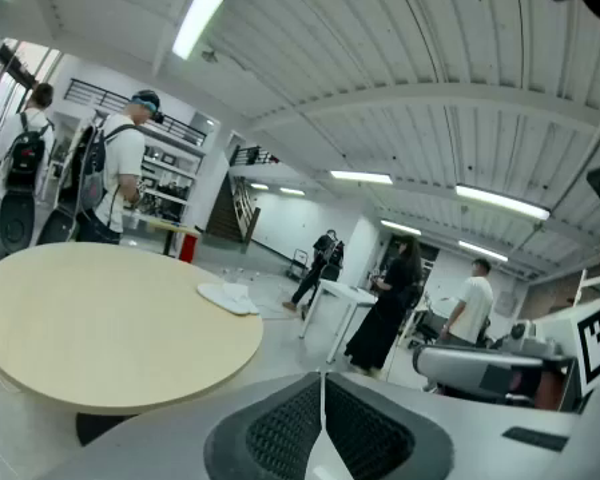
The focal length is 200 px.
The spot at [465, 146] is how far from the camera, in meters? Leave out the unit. 2.049
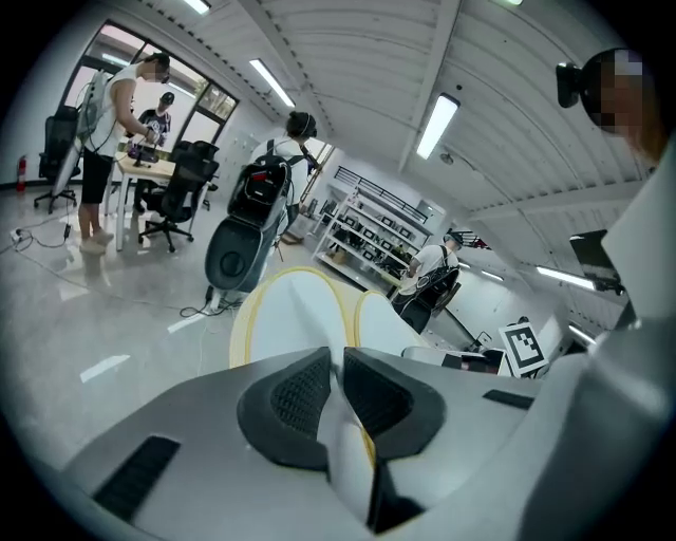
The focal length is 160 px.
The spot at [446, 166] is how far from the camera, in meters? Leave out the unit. 2.344
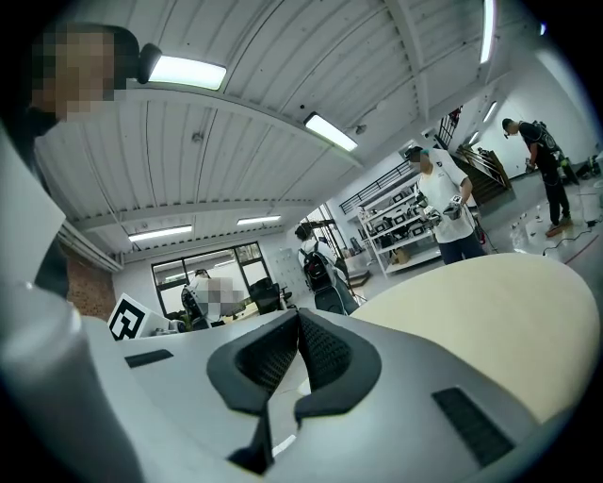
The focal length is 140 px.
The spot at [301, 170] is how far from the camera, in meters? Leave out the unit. 3.023
